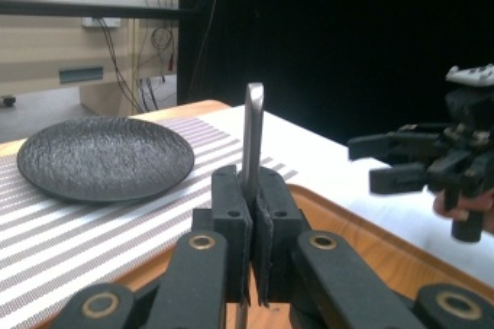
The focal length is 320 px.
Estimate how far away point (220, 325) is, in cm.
4.9
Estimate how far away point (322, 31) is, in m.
1.12
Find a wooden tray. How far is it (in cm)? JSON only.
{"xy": [406, 267], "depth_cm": 31.9}
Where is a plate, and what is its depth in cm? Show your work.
Pixel: (103, 158)
Edge pixels: (18, 159), (193, 159)
Apparent size = 193 - 18 = 175 px
True size: about 20.0 cm
Depth = focal length * true size / apparent size = 320 * 20.0 / 175 = 36.6 cm
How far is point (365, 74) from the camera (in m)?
1.01
